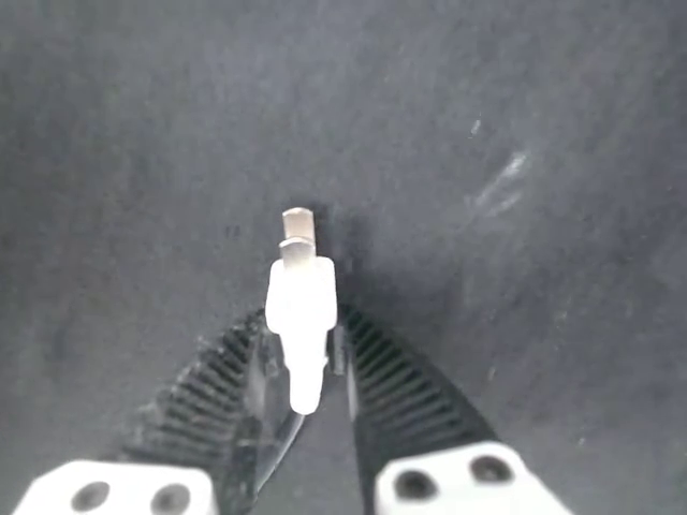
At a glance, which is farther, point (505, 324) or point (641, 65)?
point (505, 324)

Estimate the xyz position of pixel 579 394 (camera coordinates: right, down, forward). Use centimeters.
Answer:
(6.3, 3.8, 12.9)

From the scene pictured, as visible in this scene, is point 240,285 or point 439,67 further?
point 240,285

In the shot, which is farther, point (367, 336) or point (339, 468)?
point (339, 468)

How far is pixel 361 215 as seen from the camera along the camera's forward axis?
0.358 feet

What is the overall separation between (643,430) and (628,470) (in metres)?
0.016

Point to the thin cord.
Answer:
[283, 447]

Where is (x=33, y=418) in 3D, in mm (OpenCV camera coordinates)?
(-88, 49, 142)

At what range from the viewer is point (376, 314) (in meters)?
0.120

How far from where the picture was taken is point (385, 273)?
115mm

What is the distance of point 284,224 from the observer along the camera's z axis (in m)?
0.109

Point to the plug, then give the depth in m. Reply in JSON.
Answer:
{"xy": [302, 291], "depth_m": 0.107}

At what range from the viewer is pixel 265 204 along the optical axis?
109mm

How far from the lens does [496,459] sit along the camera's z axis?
0.257ft

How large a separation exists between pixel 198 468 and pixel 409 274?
2.42 inches

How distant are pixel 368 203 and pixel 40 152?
72 millimetres

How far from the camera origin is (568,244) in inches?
4.31

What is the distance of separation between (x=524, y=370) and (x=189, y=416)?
84mm

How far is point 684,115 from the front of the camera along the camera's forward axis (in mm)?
96
